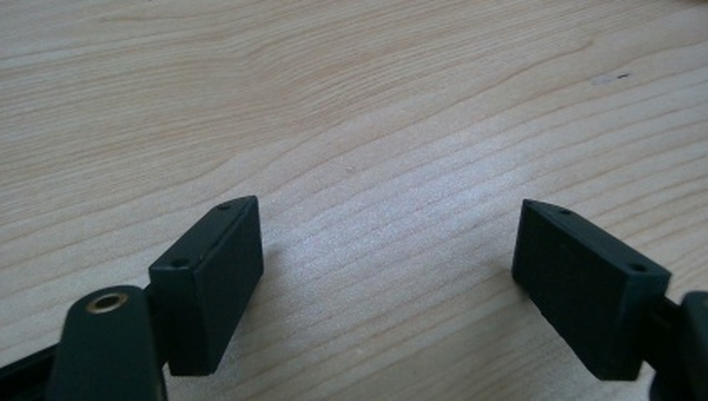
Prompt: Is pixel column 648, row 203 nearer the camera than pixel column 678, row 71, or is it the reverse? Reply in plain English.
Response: Weighing pixel column 648, row 203 against pixel column 678, row 71 for camera distance, the nearer is pixel column 648, row 203.

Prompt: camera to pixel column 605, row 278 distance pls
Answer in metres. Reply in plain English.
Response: In camera coordinates, pixel column 605, row 278 has a depth of 0.061m.

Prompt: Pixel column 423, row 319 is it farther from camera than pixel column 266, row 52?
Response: nope

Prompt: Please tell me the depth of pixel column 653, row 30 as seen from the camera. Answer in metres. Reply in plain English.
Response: In this image, the depth of pixel column 653, row 30 is roughly 0.158m.

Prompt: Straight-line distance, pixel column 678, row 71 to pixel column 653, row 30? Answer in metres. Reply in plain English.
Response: Measured point to point, pixel column 678, row 71 and pixel column 653, row 30 are 0.025m apart.

